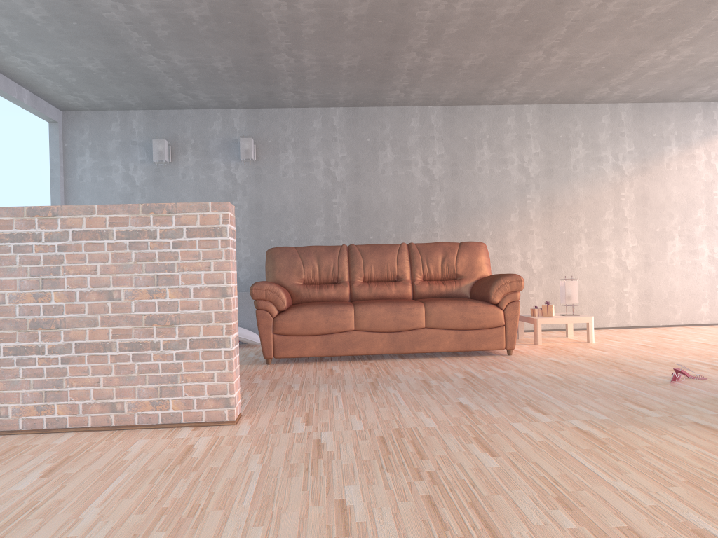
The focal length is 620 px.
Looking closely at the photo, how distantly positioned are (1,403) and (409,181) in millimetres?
4660

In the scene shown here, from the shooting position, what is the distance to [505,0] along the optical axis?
410 centimetres

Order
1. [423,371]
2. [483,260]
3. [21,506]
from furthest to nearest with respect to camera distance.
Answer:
[483,260] → [423,371] → [21,506]

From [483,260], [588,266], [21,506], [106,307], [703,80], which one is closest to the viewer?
[21,506]

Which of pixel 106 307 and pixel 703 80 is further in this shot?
pixel 703 80

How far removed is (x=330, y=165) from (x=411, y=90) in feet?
3.87

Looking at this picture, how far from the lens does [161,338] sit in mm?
2919

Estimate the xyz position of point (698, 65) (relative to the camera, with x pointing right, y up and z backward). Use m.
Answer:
(3.04, 1.83, -5.58)

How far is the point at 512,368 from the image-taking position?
4324 mm

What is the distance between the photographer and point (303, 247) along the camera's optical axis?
5712 mm

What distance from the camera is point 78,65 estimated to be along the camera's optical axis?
16.7 ft

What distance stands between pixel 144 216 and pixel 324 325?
2176 millimetres

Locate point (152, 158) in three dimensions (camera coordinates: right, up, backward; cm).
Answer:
(-216, 116, -652)

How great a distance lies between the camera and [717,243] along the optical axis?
6.87 m

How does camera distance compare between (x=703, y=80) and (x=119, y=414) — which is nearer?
(x=119, y=414)

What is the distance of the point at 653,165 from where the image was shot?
6834 millimetres

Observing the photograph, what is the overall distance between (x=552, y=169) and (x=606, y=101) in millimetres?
926

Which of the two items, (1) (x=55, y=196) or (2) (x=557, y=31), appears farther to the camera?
(1) (x=55, y=196)

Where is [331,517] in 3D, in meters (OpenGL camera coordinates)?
(-0.08, -0.72, -1.79)

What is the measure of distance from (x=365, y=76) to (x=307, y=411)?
11.4 ft

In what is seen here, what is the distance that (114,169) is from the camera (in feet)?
21.3

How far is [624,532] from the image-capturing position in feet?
5.35

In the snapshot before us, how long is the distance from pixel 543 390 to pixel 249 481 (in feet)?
6.57
